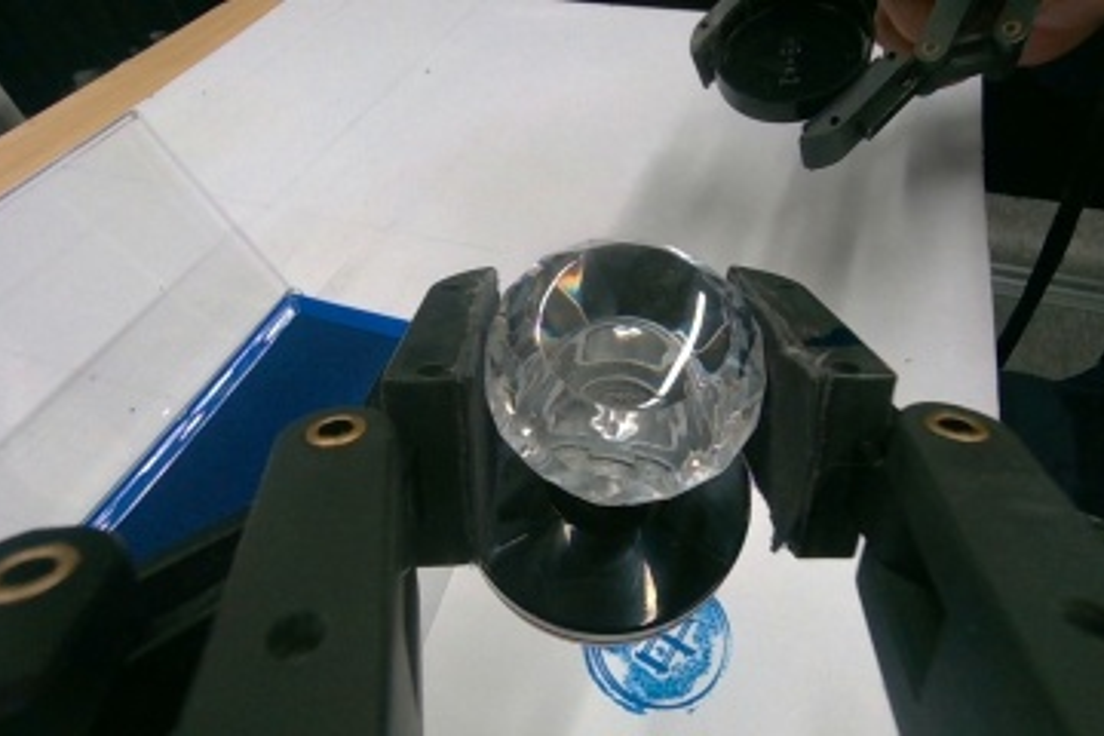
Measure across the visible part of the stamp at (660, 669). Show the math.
Actual span ~ 3.9 cm
Endpoints: (603, 692), (729, 643)
Span in the image = sqrt((729 - 603)**2 + (692 - 643)**2) = 135 px
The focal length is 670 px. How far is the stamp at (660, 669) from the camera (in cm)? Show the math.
Depth = focal length * actual span / span in the image = 670 * 3.9 / 135 = 19.4 cm
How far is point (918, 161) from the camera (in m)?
0.344
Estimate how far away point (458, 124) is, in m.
0.388
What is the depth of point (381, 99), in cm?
41.0
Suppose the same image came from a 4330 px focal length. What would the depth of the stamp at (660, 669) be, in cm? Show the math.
Depth = focal length * actual span / span in the image = 4330 * 3.9 / 135 = 125.1 cm
